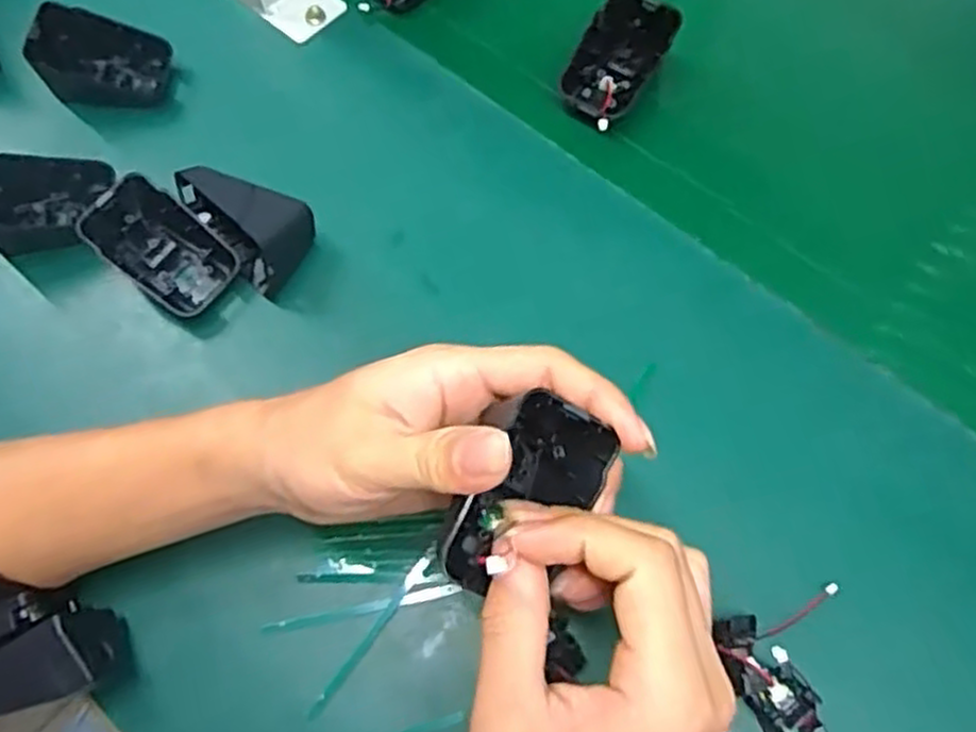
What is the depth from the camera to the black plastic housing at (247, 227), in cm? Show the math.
Edges: (174, 172), (277, 295)
Actual span parallel to the image plane ≈ 8.4 cm
Span in the image = √((277 - 174)² + (295 - 172)²) = 160 px
Focal length ≈ 800 px
Distance from the camera = focal length × actual span / span in the image = 800 × 8.4 / 160 = 42.0 cm
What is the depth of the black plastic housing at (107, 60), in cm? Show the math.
Edges: (26, 39), (169, 90)
Actual span parallel to the image plane ≈ 8.8 cm
Span in the image = √((169 - 26)² + (90 - 39)²) = 152 px
Distance from the camera = focal length × actual span / span in the image = 800 × 8.8 / 152 = 46.3 cm
